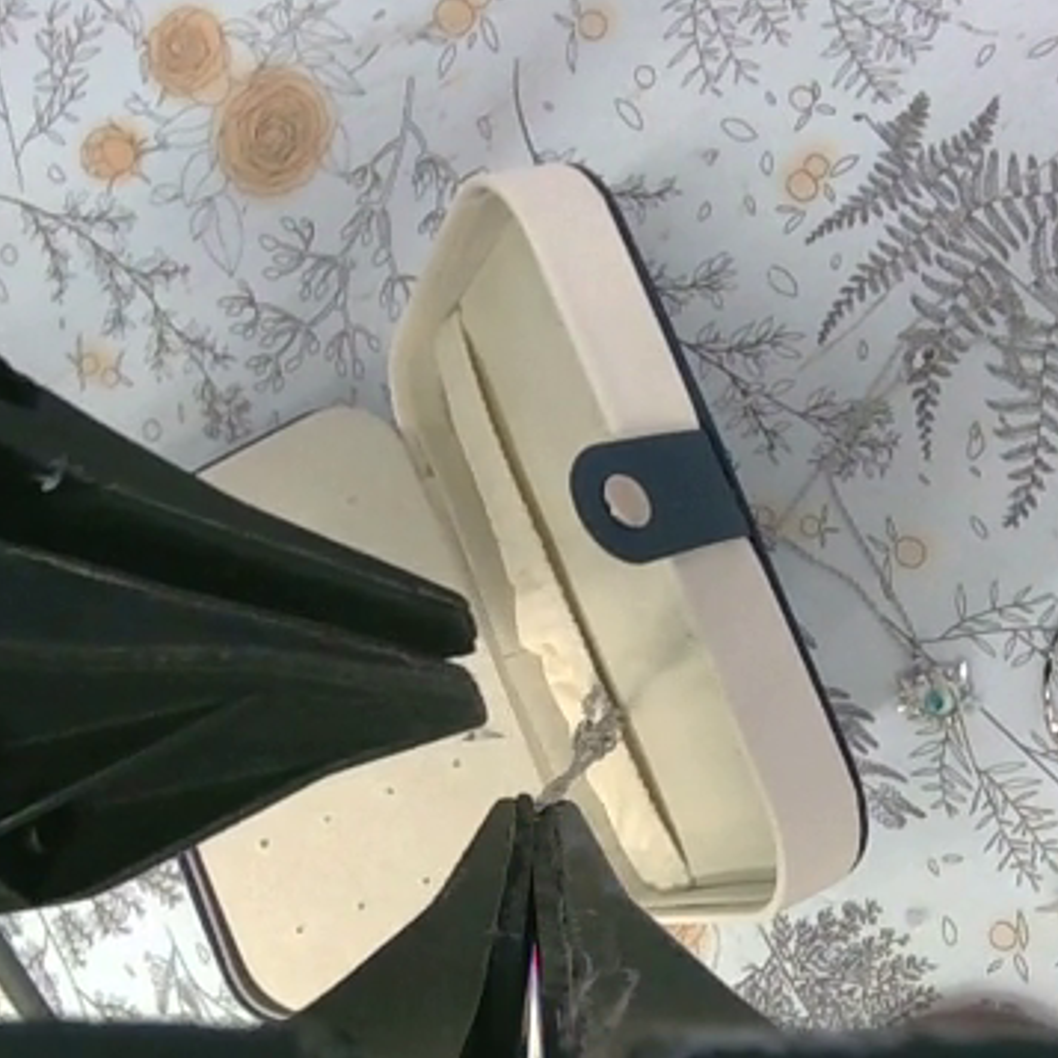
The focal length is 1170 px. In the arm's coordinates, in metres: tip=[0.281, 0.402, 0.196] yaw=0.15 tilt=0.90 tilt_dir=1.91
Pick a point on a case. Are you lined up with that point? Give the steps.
Case: pixel (517, 484)
Where the gripper would land if it went straight down: (663, 757)
Error right in the image ≈ -0.038 m
Error up in the image ≈ 0.065 m
Image right, in the arm's axes = (cos(yaw), sin(yaw)) = (cos(0.15), sin(0.15)) = (0.989, 0.149)
Image up, in the arm's axes = (-sin(yaw), cos(yaw)) = (-0.149, 0.989)
Move = error right · image right + error up · image up = -0.038 · (0.989, 0.149) + 0.065 · (-0.149, 0.989) = (-0.047, 0.059) m
Target = tip + move = (0.281, 0.402) + (-0.047, 0.059) = (0.234, 0.461) m
Distance to move = √((-0.047)² + 0.059²) = 0.075 m
Lined up (within 0.02 m)? 0.075 ≥ 0.02, so no
